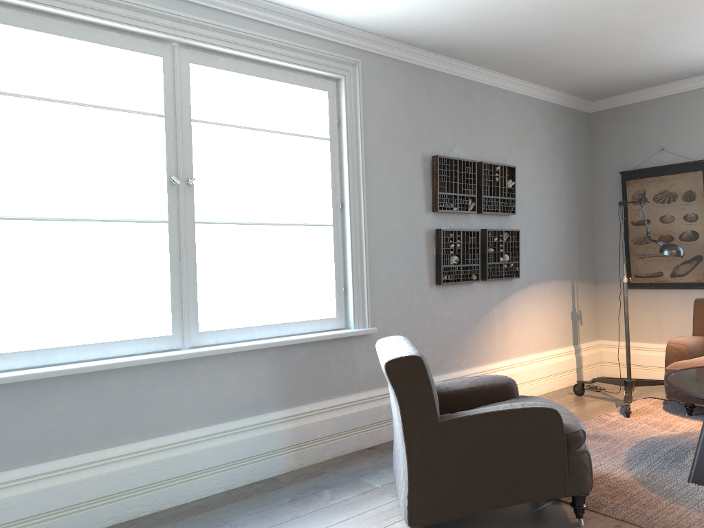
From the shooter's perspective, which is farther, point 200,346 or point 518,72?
point 518,72

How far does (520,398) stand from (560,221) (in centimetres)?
293

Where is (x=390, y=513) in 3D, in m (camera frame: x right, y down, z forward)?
(0.18, 1.21, 2.90)

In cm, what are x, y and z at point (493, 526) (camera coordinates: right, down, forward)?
(63, 119, 272)

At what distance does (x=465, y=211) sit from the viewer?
4.71 m

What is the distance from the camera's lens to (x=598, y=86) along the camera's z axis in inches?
218

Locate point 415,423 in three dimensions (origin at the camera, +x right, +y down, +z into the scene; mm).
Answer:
(274, 702, 2623)

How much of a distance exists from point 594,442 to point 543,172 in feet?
8.60

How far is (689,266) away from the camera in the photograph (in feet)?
17.9

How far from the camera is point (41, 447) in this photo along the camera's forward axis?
274 cm

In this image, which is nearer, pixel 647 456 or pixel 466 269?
pixel 647 456

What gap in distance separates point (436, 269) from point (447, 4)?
182cm

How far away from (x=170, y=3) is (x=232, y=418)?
2.26 meters

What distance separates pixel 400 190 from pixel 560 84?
2152 mm

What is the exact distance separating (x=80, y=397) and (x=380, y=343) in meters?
1.48

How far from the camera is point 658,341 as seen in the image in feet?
18.7

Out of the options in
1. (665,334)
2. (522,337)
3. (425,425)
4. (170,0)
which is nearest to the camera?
(425,425)

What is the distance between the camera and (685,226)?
18.0 feet

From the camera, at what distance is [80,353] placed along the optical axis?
2900 millimetres

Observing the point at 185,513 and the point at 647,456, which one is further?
the point at 647,456

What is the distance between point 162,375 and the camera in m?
3.12

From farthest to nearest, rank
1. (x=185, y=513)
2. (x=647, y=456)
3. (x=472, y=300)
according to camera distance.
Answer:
(x=472, y=300)
(x=647, y=456)
(x=185, y=513)

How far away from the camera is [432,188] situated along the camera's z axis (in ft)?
14.9
